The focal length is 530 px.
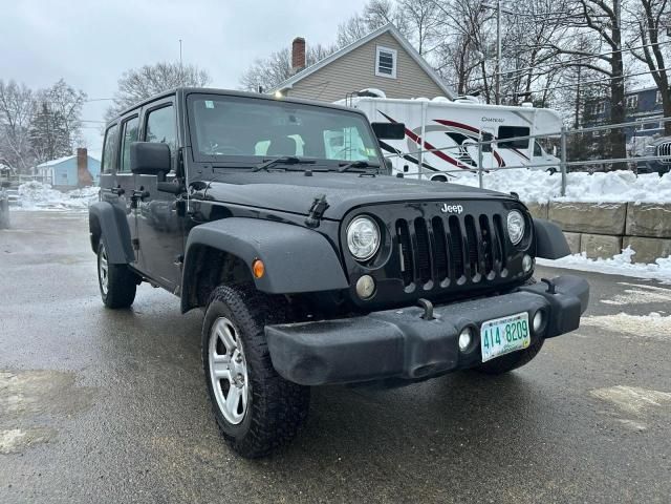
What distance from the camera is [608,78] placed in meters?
22.8

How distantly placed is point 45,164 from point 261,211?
184ft

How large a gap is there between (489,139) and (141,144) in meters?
13.9

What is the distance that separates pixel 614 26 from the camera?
23.2 m

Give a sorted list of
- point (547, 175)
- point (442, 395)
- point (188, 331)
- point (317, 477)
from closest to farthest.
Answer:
point (317, 477), point (442, 395), point (188, 331), point (547, 175)

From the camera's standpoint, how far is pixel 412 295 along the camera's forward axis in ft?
8.08

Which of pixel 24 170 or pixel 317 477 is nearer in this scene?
pixel 317 477

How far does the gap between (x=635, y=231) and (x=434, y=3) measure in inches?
1092

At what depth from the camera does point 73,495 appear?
2.24 meters

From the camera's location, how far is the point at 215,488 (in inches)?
89.7

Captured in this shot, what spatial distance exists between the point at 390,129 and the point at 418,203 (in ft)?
8.73

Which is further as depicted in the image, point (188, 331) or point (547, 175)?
point (547, 175)

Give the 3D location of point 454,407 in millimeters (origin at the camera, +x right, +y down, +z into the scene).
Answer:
(695, 910, 3092)

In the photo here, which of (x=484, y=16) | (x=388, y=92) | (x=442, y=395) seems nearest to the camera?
(x=442, y=395)

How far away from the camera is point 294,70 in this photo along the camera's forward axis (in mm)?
24859

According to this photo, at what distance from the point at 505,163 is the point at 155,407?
47.6 ft

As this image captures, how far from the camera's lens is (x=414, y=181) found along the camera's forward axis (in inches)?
133

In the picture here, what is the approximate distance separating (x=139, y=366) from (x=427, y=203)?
96.9 inches

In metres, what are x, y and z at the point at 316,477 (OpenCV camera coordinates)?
(-0.09, 1.00, 2.36)

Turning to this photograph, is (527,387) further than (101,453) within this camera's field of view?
Yes

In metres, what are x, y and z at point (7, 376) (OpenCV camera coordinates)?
(-2.24, 0.85, 3.62)

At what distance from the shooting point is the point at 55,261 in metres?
8.80

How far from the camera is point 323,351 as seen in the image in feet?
6.57
